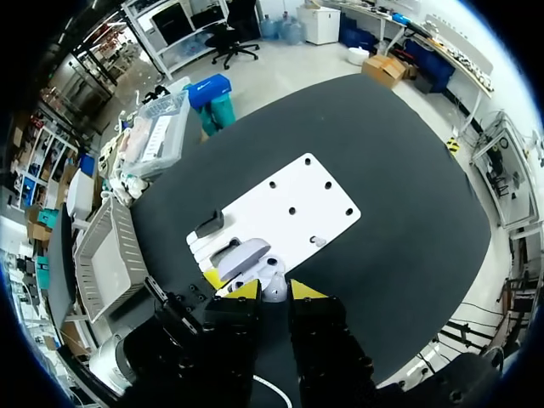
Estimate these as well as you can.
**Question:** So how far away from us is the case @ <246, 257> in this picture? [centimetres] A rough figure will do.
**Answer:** Looking through the camera, the case @ <246, 257> is about 13 centimetres away.

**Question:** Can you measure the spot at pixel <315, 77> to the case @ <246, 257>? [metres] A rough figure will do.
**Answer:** Measured in 3D, the distance from the spot at pixel <315, 77> to the case @ <246, 257> is 1.96 metres.

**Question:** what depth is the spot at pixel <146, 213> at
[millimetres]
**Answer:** Along the camera's viewing axis, the spot at pixel <146, 213> is 365 millimetres out.

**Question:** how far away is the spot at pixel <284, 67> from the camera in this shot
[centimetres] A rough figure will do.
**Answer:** Looking through the camera, the spot at pixel <284, 67> is about 150 centimetres away.

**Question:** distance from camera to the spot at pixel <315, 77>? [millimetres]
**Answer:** The spot at pixel <315, 77> lies at roughly 1408 millimetres from the camera.

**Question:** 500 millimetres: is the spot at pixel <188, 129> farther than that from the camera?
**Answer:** yes

